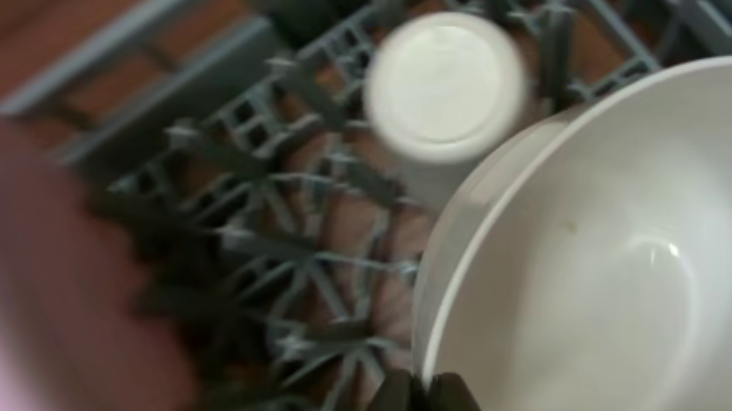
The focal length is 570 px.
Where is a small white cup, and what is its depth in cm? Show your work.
Pixel: (449, 107)
Opposite edges: (389, 149), (502, 31)
Span in the image = √((502 − 389)² + (149 − 31)²) = 163 px
Real span ≈ 5.8 cm
Distance from the camera = focal length × real span / span in the image = 570 × 5.8 / 163 = 20.3 cm
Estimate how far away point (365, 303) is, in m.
0.297
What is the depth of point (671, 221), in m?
0.147
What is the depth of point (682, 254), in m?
0.150
